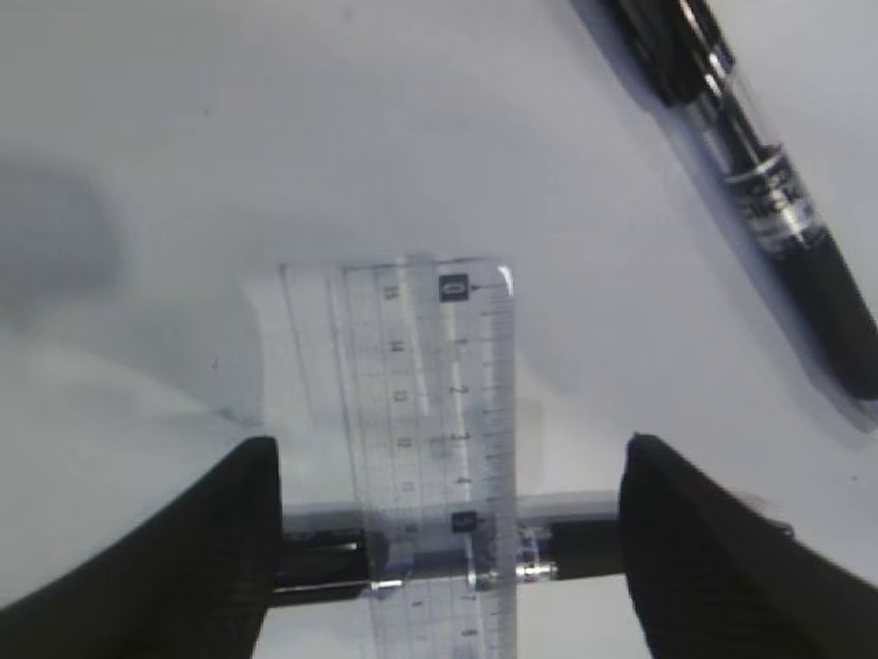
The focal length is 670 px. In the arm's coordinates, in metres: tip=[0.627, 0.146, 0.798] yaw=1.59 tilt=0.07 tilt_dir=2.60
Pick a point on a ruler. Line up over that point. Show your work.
Ruler: pixel (432, 413)
Going straight down, the gripper lands at: (447, 424)
Gap right in the image ≈ -0.003 m
Gap up in the image ≈ 0.002 m
Image right, in the arm's axes = (cos(yaw), sin(yaw)) = (cos(1.59), sin(1.59)) = (-0.019, 1.000)
Image up, in the arm's axes = (-sin(yaw), cos(yaw)) = (-1.000, -0.019)
Move = gap right · image right + gap up · image up = -0.003 · (-0.019, 1.000) + 0.002 · (-1.000, -0.019) = (-0.002, -0.003) m
Goal = tip + move = (0.627, 0.146) + (-0.002, -0.003) = (0.625, 0.143) m
Distance to move = √((-0.002)² + (-0.003)²) = 0.004 m
Lined up already (within 0.02 m)? 0.004 < 0.02, so yes
